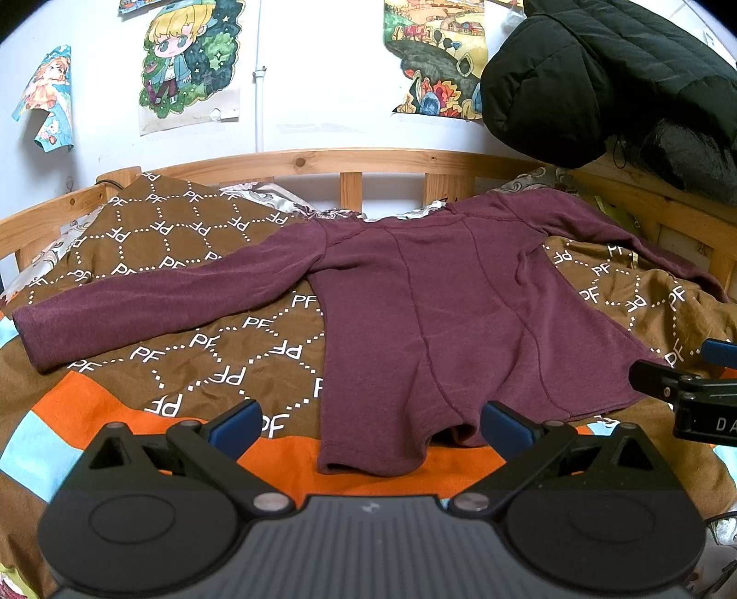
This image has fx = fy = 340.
**Question:** Looking at this photo, what's the depth of the surface at x=207, y=445 (centimeters)?
**Answer:** 7.8 cm

**Question:** Need to know if the brown patterned bedspread seen at x=193, y=359 is further from the camera than the wooden bed rail seen at x=322, y=161.
**Answer:** nope

**Question:** Please tell me the depth of the surface at x=541, y=330 as seen from the camera. Measure in centimeters.
**Answer:** 35.1 cm

**Question:** How far is the surface at x=138, y=508 from where the picture was taken (centimeters)?
**Answer:** 4.7 cm

**Question:** Is the surface at x=468, y=327 located more distant from the camera compared to the surface at x=166, y=453?
**Answer:** yep

**Question:** Estimate how far the wooden bed rail seen at x=322, y=161 lies from the brown patterned bedspread seen at x=193, y=359 in the physical scene. Measure in centimeters.
**Answer:** 50.6 cm

